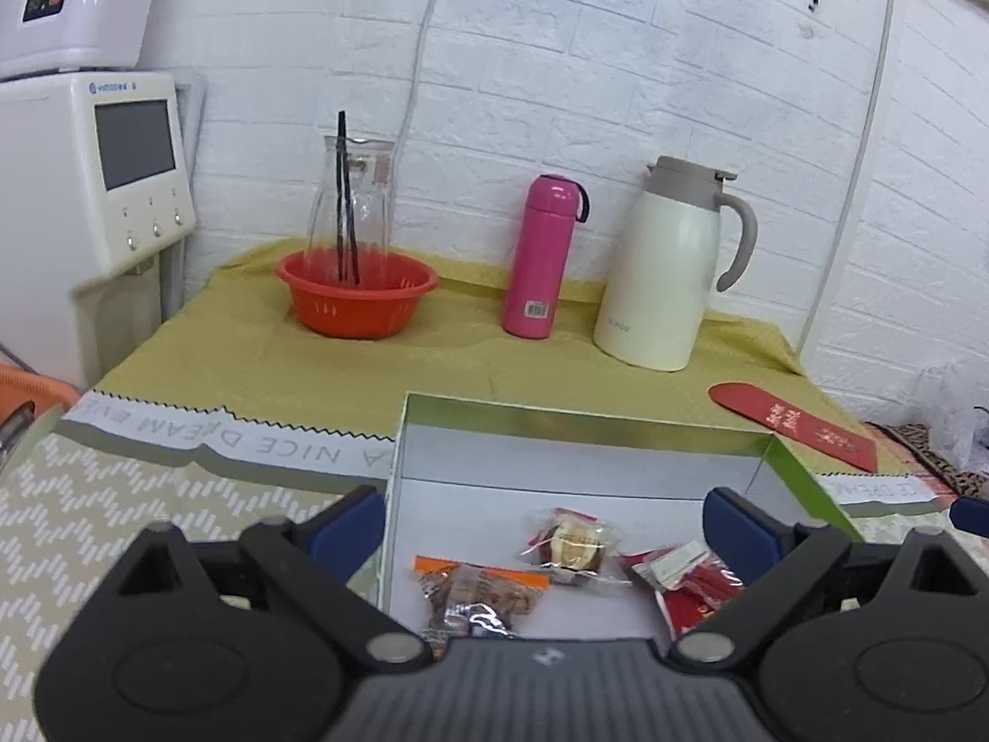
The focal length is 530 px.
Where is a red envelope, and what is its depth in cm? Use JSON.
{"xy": [796, 425], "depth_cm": 58.7}
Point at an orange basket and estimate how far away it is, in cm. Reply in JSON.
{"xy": [358, 296], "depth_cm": 49.1}
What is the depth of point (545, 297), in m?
0.645
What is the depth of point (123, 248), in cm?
40.8
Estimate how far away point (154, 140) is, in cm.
45.6
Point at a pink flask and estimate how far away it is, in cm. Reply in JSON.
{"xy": [540, 257], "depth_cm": 62.6}
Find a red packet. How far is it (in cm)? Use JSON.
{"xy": [686, 577], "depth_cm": 29.0}
